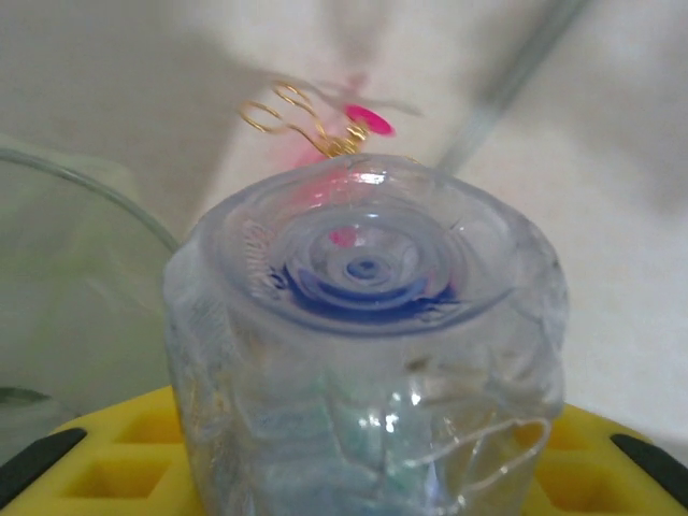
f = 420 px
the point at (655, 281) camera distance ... 60 cm
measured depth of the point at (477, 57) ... 67 cm
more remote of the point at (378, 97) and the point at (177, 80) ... the point at (378, 97)
